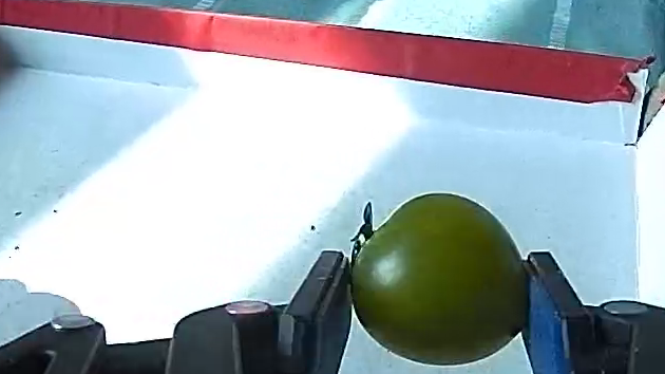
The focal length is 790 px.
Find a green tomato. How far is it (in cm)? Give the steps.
Location: (439, 276)
Edge pixels: (439, 193), (439, 363)
Size in pixels = 363 - 193 = 170 px
True size ~ 3.0 cm
Depth = focal length * true size / size in pixels = 790 * 3.0 / 170 = 13.9 cm
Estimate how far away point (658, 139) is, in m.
0.28
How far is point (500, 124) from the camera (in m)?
0.31
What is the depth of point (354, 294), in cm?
13.3
